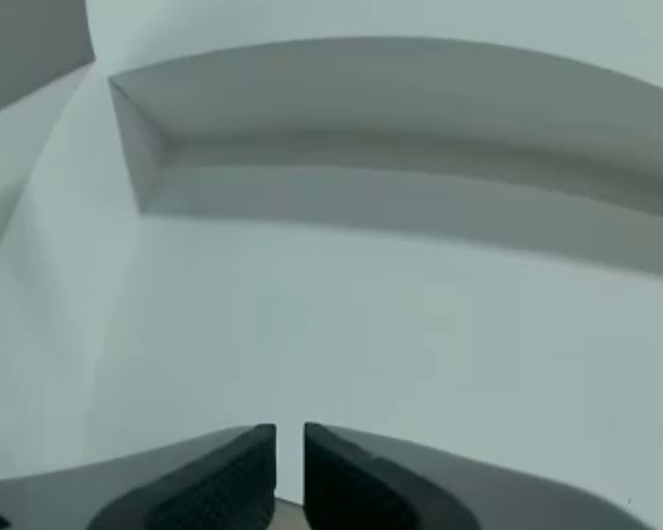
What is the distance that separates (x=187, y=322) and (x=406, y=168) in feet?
1.170

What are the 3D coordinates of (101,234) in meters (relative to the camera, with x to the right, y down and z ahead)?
(-0.329, -0.048, 0.373)

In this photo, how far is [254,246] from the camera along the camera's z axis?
15.71 inches

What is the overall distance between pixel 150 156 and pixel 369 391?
0.487 metres

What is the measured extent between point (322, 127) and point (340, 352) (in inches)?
12.16

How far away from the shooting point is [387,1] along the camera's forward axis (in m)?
0.280

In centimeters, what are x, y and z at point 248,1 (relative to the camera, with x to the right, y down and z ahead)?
(-8.8, -31.6, 29.7)

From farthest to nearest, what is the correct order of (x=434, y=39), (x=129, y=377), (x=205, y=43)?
1. (x=129, y=377)
2. (x=205, y=43)
3. (x=434, y=39)

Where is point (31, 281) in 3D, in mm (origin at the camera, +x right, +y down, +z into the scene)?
(-356, 16, 270)

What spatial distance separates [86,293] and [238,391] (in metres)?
0.261

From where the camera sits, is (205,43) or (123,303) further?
(123,303)

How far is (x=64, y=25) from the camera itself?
11.22 inches

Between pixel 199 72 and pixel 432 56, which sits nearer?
pixel 432 56

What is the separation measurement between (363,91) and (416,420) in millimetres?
381

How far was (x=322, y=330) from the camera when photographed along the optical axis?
13.91 inches

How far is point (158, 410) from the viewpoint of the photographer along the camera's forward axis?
340mm

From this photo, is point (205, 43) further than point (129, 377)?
No

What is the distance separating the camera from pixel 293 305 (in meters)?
0.367

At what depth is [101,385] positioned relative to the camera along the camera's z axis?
14.09 inches

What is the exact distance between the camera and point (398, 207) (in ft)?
1.283

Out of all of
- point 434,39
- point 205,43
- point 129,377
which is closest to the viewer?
point 434,39

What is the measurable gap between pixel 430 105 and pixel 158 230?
41.9 cm

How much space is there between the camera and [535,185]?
14.89 inches
